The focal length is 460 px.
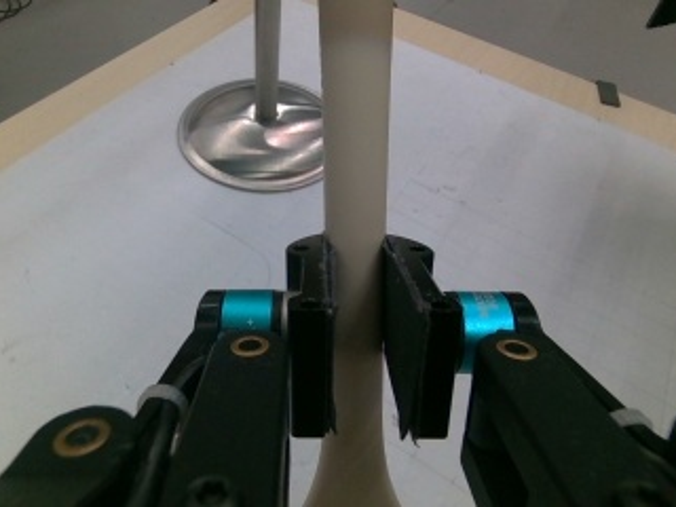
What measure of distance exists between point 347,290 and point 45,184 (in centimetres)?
33.0

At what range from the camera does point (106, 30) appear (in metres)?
1.559

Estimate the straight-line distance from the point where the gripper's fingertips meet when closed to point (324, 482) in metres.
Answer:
0.058

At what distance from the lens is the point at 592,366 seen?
1.003ft

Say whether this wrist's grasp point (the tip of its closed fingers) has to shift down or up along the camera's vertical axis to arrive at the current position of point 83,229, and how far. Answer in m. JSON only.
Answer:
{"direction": "up", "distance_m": 0.025}

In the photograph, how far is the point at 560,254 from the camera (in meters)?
0.360

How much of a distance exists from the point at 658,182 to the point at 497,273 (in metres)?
0.209

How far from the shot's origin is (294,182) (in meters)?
0.362

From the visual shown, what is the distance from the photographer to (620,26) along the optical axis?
2016 mm

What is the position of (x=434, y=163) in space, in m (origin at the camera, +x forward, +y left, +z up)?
(0.402, -0.082, 0.077)

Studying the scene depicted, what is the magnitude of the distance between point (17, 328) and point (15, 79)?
1.472 m

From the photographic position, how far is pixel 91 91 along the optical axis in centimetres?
43.1

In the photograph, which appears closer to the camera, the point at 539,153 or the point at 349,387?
the point at 349,387

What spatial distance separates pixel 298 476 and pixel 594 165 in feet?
1.227

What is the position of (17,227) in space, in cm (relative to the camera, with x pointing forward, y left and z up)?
(30.9, 22.6, 1.9)

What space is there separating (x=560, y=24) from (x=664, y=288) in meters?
2.008

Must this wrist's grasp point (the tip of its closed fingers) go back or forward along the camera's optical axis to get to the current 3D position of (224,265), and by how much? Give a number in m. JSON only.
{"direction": "forward", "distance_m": 0.199}

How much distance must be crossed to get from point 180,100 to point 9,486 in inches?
16.33

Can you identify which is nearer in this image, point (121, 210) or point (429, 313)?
point (429, 313)

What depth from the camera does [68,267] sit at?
0.970 ft

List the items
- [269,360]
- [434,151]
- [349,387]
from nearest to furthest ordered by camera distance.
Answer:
[269,360] → [349,387] → [434,151]

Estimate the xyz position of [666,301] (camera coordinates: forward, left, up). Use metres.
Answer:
(0.348, -0.240, -0.035)

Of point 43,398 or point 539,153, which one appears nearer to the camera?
point 43,398

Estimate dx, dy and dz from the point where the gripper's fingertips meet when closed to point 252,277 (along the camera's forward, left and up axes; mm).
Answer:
(196, 61, -9)

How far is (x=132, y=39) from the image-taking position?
60.98 inches

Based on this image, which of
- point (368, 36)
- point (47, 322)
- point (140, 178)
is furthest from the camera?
point (140, 178)

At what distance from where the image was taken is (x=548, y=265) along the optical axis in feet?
1.152
